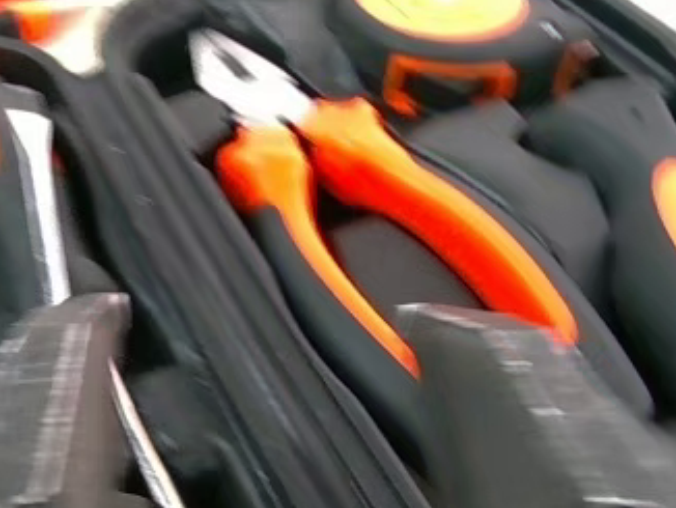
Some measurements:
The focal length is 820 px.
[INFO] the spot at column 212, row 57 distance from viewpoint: 22.1 centimeters
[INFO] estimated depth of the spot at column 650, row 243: 18.2 centimeters
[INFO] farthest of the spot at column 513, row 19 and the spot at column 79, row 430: the spot at column 513, row 19
